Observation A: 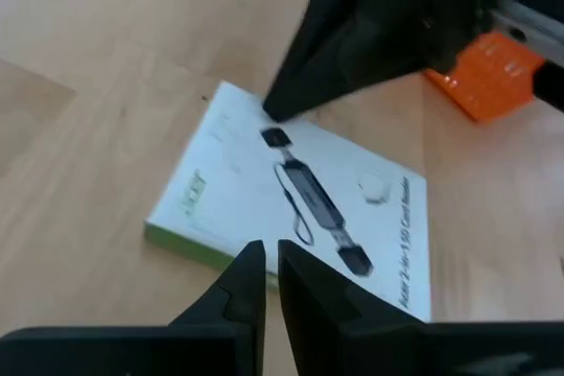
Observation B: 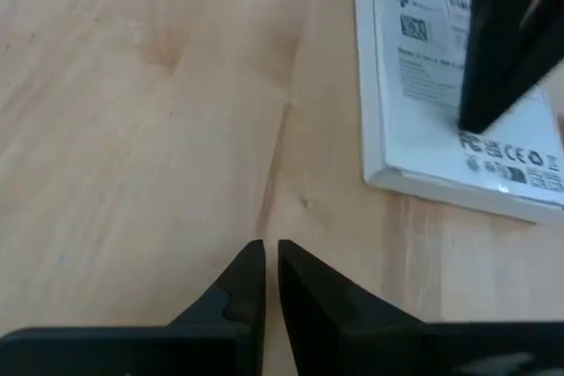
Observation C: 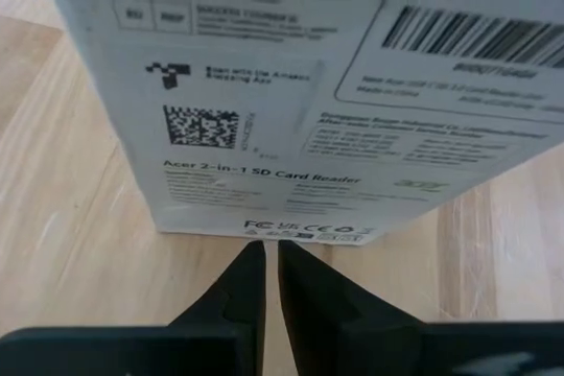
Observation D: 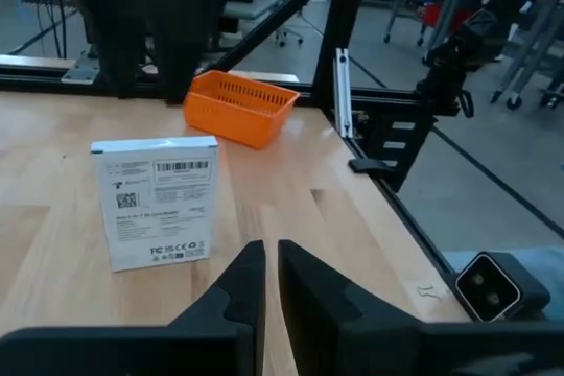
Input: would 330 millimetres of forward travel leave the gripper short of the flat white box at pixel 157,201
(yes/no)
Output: no
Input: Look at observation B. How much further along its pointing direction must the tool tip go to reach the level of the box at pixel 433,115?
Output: 36 millimetres
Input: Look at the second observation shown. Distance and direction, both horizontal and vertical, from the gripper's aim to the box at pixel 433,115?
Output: 66 millimetres to the right, 39 millimetres up
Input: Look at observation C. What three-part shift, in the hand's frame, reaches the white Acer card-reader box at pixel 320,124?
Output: 5 millimetres to the right, 46 millimetres up, 35 millimetres back
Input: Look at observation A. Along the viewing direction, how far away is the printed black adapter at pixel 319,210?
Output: 146 millimetres
